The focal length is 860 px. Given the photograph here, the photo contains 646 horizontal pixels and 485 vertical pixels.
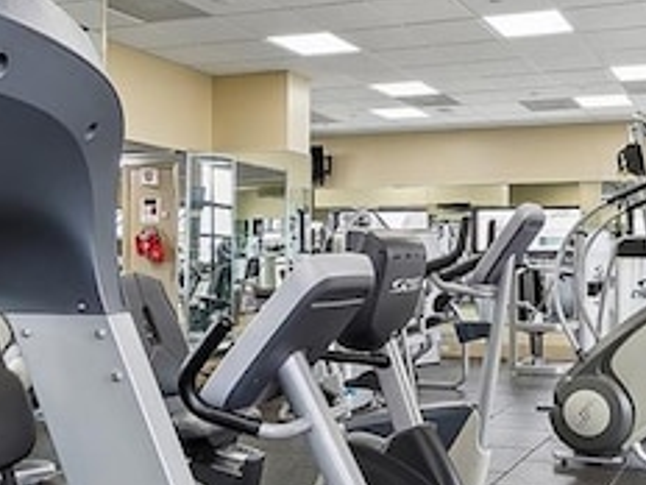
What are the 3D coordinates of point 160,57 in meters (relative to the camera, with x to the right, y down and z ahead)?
(-1.47, -1.73, 8.64)

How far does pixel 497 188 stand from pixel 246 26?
17.9ft

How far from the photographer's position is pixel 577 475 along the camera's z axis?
15.3 feet

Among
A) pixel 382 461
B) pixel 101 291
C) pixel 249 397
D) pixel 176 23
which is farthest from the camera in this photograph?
pixel 176 23

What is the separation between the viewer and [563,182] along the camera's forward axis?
11.3 meters

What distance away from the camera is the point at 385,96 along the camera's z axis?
9.95m

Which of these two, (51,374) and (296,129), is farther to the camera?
(296,129)

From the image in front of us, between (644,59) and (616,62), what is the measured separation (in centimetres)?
27

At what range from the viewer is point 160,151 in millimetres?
8723

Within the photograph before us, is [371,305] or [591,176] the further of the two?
[591,176]

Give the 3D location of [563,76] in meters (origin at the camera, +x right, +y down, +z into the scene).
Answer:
(2.52, -1.71, 8.71)

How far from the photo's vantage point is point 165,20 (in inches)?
293

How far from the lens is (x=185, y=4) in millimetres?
6978

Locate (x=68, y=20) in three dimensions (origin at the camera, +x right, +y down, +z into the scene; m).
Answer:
(-0.21, -0.19, 0.79)

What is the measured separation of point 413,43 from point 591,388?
4.08 metres

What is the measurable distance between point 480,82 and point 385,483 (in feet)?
22.8

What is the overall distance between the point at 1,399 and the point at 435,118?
9441mm

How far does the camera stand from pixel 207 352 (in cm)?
179

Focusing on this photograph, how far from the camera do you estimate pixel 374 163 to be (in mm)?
12628

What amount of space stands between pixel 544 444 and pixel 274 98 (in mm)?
4904

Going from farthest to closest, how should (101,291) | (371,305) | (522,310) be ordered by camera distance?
1. (522,310)
2. (371,305)
3. (101,291)

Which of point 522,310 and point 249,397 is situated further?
point 522,310

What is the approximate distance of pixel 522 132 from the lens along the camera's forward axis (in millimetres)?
11618
